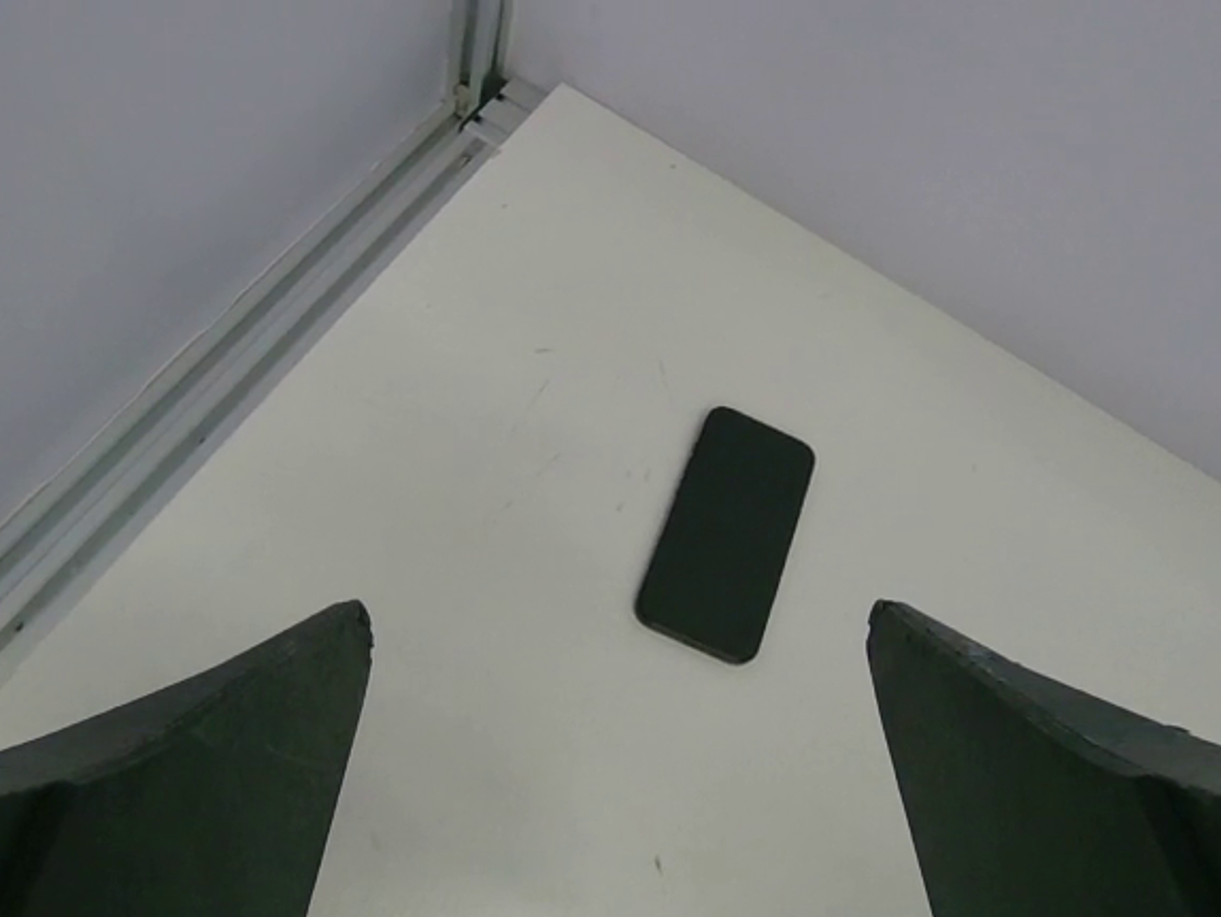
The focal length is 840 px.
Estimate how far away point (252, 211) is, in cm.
47.2
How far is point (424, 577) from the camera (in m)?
0.422
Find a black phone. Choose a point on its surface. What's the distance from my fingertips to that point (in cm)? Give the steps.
Where the fingertips would meet: at (619, 620), depth ≈ 14.9 cm
Black phone: at (711, 586), depth ≈ 45.4 cm
Forward = object depth - fingertip depth = 45.4 - 14.9 = 30.5 cm
Right of the fingertips ≈ 4.7 cm
Down from the fingertips ≈ 1.6 cm
Distance = sqrt(forward^2 + right^2 + down^2) = sqrt(30.5^2 + 4.7^2 + 1.6^2) = 30.9 cm
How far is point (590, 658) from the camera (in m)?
0.426
